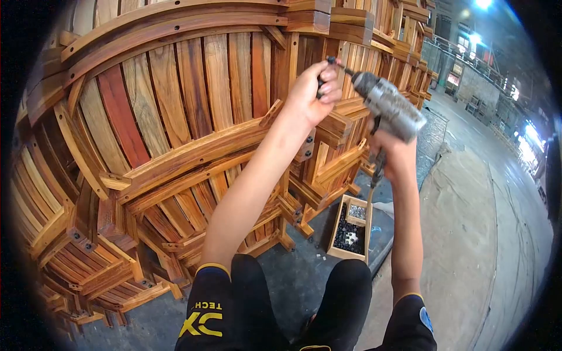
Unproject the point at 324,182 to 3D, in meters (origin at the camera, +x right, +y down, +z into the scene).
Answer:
(0.176, 0.021, 0.789)

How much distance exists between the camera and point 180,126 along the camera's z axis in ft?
1.012

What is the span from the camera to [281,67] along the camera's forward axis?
0.352m

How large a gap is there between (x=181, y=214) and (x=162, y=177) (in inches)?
7.61

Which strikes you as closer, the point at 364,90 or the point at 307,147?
the point at 364,90

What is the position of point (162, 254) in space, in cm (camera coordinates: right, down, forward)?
(-36.5, 22.8, 40.5)

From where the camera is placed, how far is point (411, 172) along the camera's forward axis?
22.6 cm

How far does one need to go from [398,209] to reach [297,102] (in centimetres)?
24.9

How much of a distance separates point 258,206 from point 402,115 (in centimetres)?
25.0

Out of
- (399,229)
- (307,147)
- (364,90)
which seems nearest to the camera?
(364,90)

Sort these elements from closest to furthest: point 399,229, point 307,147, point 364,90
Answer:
point 364,90 < point 399,229 < point 307,147

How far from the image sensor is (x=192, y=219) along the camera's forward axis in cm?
47.4

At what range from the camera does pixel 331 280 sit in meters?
0.412

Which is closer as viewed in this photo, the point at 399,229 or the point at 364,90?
the point at 364,90

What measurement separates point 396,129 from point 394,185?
0.100 meters

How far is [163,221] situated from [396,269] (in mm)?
591

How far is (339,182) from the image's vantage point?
1057mm

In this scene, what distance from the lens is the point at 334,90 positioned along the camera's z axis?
0.808ft

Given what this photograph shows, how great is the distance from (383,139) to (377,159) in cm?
7.4

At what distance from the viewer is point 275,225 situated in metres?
0.819

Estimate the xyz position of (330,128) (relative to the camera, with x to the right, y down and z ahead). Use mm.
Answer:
(128, -137, 482)

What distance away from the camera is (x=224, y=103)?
344mm

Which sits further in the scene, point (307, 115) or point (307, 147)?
point (307, 147)
